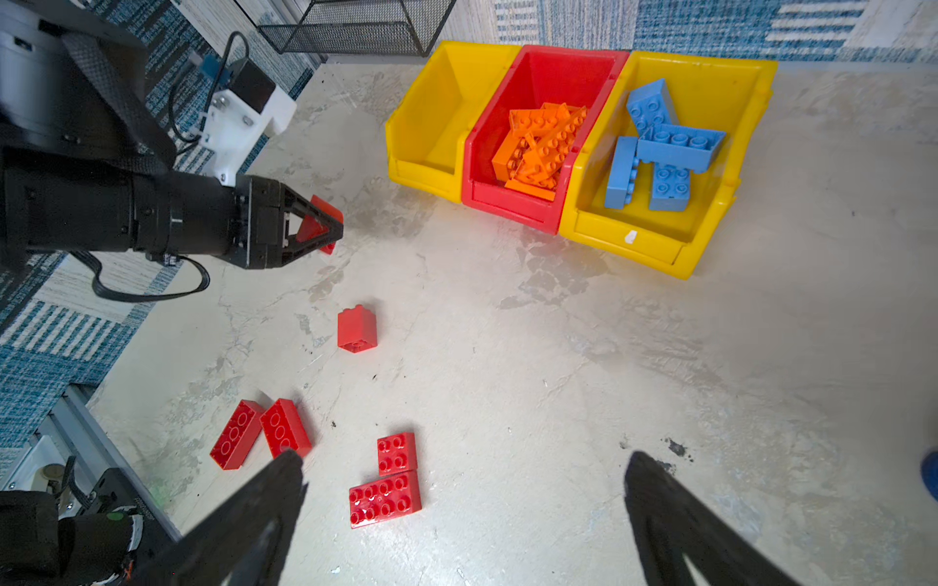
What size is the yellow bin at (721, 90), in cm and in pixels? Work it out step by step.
True size ≈ 18.2 cm
Edges: (627, 257), (699, 57)
Size in pixels = √((699 - 627)² + (257 - 57)²) = 213 px
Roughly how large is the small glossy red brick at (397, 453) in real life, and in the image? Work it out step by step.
True size ≈ 3.7 cm
Edges: (378, 456), (416, 452)
Size in pixels = √((416 - 378)² + (456 - 452)²) = 38 px
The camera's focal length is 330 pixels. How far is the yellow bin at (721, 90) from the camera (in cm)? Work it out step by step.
Depth = focal length · true size / size in pixels = 330 · 18.2 / 213 = 28.2 cm
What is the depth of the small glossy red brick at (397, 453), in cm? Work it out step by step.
Depth = focal length · true size / size in pixels = 330 · 3.7 / 38 = 32.1 cm
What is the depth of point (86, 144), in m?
0.172
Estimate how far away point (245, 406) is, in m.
0.391
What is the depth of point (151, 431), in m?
0.451
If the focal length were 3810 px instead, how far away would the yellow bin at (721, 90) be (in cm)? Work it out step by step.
Depth = focal length · true size / size in pixels = 3810 · 18.2 / 213 = 325.5 cm
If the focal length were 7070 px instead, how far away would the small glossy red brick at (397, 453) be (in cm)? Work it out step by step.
Depth = focal length · true size / size in pixels = 7070 · 3.7 / 38 = 688.4 cm
